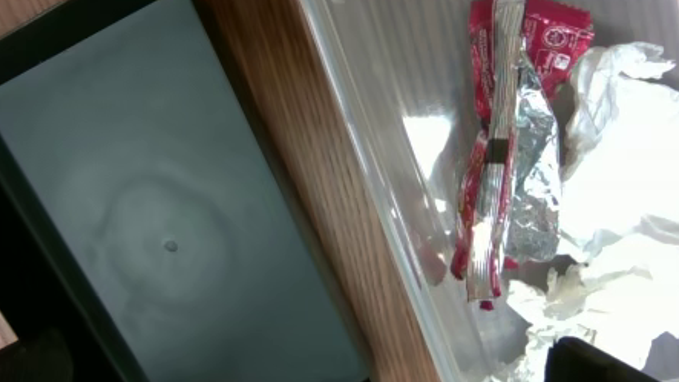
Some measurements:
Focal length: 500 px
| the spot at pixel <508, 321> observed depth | 28 centimetres |
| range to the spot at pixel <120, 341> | 32 centimetres |
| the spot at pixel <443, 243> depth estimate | 27 centimetres |
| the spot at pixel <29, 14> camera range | 26 centimetres |
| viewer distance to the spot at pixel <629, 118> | 21 centimetres |
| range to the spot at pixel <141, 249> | 30 centimetres |
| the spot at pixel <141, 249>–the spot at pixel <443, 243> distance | 18 centimetres |
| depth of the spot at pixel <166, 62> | 26 centimetres |
